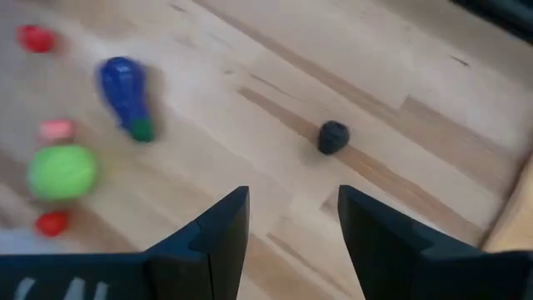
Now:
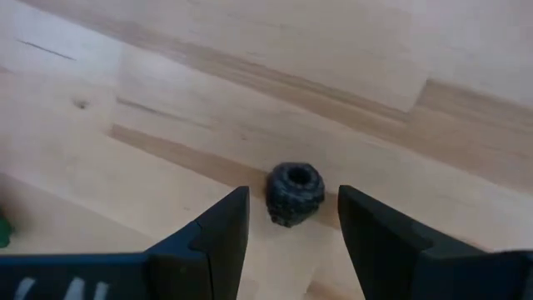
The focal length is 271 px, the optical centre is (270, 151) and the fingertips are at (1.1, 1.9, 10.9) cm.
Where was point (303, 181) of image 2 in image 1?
[342, 128]
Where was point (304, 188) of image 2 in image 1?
[342, 131]
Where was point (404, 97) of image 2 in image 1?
[396, 103]
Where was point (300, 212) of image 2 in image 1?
[336, 145]
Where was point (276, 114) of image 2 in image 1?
[328, 96]
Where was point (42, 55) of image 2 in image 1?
[210, 40]
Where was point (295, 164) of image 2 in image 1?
[337, 122]
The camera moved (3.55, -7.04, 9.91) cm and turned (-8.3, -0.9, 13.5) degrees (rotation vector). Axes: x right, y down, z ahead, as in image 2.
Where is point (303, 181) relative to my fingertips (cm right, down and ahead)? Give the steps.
In image 1: (342, 128)
Lens distortion: small
Corrected for the turn = (342, 128) rotated by (8.3, 0.9, -13.5) degrees = (336, 70)
Shift in y = 70 - 181 = -111 px
Pixels from centre = 70 - 151 = -81 px
Depth = (focal length * move down - pixels from centre * move ahead) / shift = (271 * (-7.04) - (-81) * 9.91) / (-111) = (-1907.84 - (-802.71)) / (-111) = -1105.13 / (-111) = 10.0 cm
Right of the camera = (x - centre x) * depth / focal length = (303 - 270) * 10.0 / 271 = 1.2 cm
Down from the camera = (y - centre y) * depth / focal length = (181 - 151) * 10.0 / 271 = 1.1 cm
Offset = (right, down, depth) - fingertips = (1.2, 1.1, 10.0) - (1.1, 1.9, 10.9) = (0.1, -0.8, -0.9) cm
Between the fingers? maybe
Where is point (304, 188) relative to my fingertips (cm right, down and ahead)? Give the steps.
In image 1: (342, 131)
Lens distortion: small
Corrected for the turn = (342, 131) rotated by (8.3, 0.9, -13.5) degrees = (337, 74)
Shift in y = 74 - 188 = -114 px
Pixels from centre = 74 - 151 = -77 px
Depth = (focal length * move down - pixels from centre * move ahead) / shift = (271 * (-7.04) - (-77) * 9.91) / (-114) = (-1907.84 - (-763.07)) / (-114) = -1144.77 / (-114) = 10.0 cm
Right of the camera = (x - centre x) * depth / focal length = (304 - 270) * 10.0 / 271 = 1.3 cm
Down from the camera = (y - centre y) * depth / focal length = (188 - 151) * 10.0 / 271 = 1.4 cm
Offset = (right, down, depth) - fingertips = (1.3, 1.4, 10.0) - (1.1, 1.9, 10.9) = (0.2, -0.5, -0.9) cm
Between the fingers? yes
